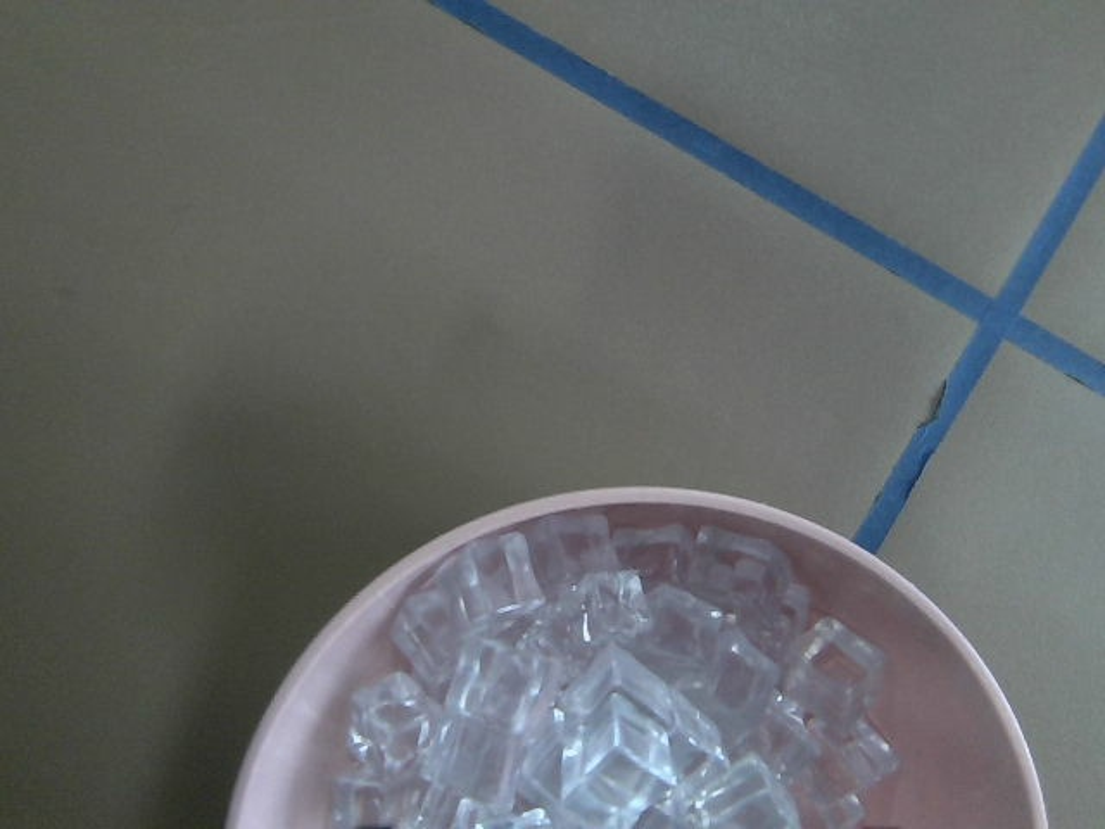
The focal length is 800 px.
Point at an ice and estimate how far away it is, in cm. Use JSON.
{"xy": [834, 672], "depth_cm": 24.4}
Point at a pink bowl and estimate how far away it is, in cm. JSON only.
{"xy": [945, 715], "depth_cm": 21.8}
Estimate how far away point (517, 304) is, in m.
0.28
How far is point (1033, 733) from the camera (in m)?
0.29
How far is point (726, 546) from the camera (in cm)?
23.9
